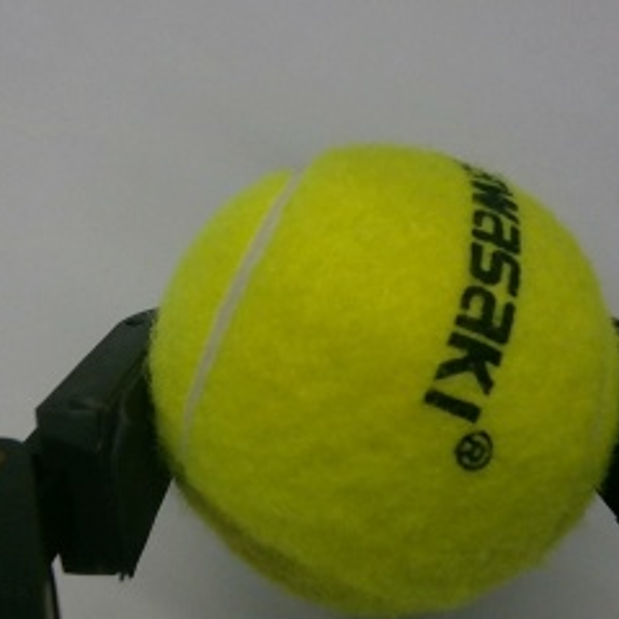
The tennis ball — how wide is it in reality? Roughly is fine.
approx. 6 cm
